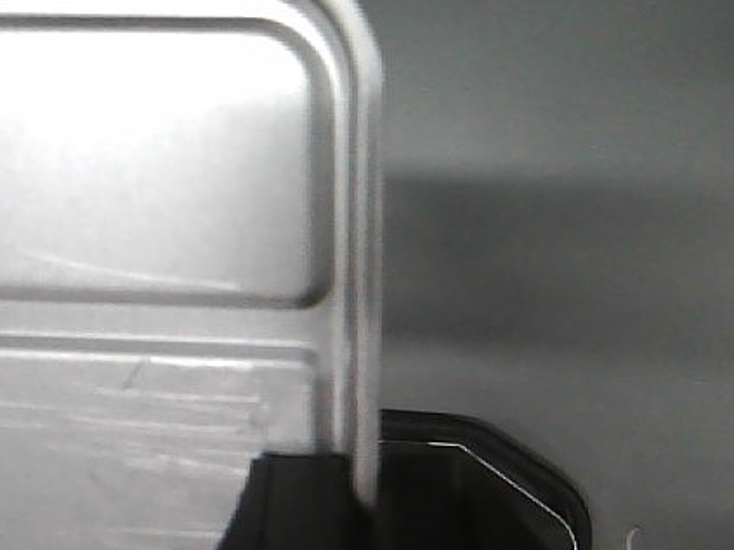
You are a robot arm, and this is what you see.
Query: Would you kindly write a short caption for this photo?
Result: A scratched silver tray with recessed compartments rests on a plain grey surface, with black gripper parts at the bottom edge.
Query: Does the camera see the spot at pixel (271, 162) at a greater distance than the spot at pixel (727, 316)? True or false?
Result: False
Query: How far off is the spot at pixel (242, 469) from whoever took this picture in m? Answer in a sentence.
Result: The camera depth at the spot at pixel (242, 469) is 0.125 meters.
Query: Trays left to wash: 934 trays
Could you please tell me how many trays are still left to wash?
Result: There are 934 trays left to wash.
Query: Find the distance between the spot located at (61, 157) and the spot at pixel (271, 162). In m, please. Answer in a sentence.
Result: The straight-line distance between the spot located at (61, 157) and the spot at pixel (271, 162) is 0.029 meters.
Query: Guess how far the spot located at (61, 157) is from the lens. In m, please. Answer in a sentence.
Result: The spot located at (61, 157) is at a depth of 0.119 meters.
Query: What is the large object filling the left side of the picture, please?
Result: A metal compartment tray
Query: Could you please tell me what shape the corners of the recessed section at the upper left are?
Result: Rounded
